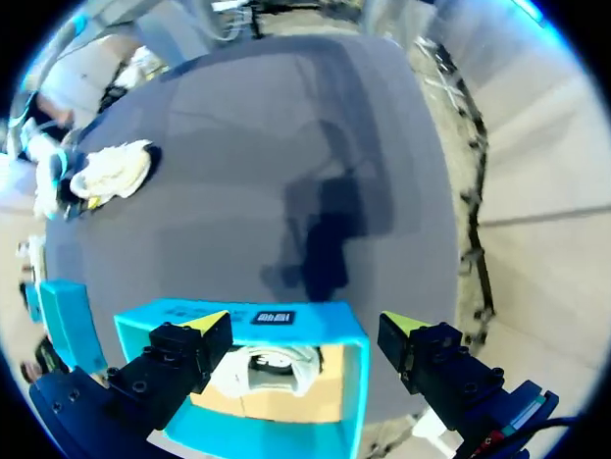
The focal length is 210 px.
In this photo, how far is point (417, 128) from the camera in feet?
1.134

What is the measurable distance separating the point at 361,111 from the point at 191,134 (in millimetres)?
351

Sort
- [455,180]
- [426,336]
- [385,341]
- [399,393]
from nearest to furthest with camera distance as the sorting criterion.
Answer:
[426,336], [385,341], [399,393], [455,180]

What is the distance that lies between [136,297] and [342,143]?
0.550 meters

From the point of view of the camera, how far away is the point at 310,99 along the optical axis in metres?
0.355

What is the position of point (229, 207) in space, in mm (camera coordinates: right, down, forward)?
(-132, -39, 345)

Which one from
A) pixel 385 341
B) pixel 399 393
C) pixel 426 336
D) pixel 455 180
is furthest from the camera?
pixel 455 180

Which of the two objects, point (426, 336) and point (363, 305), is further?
point (363, 305)

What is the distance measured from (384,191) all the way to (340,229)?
0.103 m

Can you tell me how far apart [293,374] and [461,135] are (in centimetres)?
178.4

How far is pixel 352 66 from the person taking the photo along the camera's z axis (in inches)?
14.15

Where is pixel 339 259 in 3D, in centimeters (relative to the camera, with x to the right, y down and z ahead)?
(5.6, 4.9, 33.3)

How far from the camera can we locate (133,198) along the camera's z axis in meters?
0.357

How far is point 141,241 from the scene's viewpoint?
349 mm

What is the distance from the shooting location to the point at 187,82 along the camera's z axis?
37.2 centimetres

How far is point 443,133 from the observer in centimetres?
113.9

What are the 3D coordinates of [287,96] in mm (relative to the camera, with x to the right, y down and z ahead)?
(-36, -269, 357)

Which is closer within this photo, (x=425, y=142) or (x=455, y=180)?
(x=425, y=142)

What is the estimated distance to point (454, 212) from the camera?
0.332 m

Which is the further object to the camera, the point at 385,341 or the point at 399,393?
the point at 399,393

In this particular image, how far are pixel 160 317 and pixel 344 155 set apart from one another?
0.402m

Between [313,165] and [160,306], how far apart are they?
370 mm

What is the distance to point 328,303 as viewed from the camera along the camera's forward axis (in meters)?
0.320
